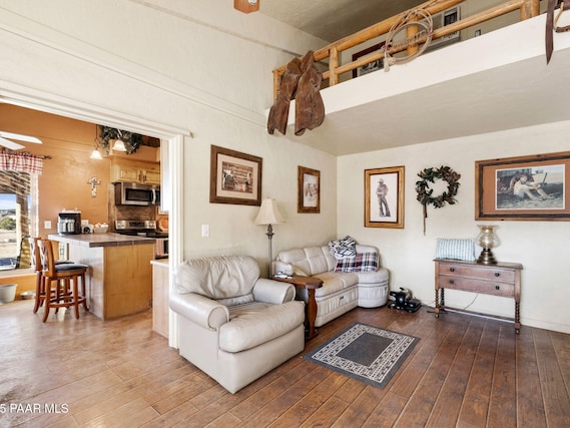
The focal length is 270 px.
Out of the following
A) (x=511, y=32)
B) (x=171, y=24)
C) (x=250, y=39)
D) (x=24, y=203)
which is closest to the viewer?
(x=511, y=32)

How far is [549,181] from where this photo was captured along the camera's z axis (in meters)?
3.14

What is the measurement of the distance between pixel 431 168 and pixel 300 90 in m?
2.20

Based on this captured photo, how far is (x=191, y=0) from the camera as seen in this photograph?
9.01 feet

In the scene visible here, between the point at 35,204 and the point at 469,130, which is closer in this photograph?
the point at 469,130

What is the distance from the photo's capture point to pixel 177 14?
8.69ft

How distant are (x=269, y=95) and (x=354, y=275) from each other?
270cm

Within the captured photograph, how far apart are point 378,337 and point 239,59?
3.51 metres

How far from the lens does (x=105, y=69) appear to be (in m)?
2.20

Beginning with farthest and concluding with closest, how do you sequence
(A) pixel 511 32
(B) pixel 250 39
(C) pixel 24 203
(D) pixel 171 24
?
1. (C) pixel 24 203
2. (B) pixel 250 39
3. (D) pixel 171 24
4. (A) pixel 511 32

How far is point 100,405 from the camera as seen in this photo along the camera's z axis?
1.88 m

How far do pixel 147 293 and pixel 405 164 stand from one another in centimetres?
421

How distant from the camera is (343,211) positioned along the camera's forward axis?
486 centimetres

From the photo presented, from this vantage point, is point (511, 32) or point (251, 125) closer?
point (511, 32)

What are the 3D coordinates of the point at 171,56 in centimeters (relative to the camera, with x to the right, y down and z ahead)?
(-108, -151, 262)

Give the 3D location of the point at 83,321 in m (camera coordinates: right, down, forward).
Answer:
(-2.47, 1.31, 3.38)

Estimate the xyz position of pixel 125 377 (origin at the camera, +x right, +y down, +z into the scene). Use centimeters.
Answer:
(-128, 131, 221)

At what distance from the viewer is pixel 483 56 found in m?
2.07

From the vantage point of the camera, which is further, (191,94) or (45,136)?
(45,136)

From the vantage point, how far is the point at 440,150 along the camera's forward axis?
3847mm

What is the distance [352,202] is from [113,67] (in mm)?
3723

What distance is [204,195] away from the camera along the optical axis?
9.46ft

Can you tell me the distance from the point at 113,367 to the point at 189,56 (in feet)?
9.74
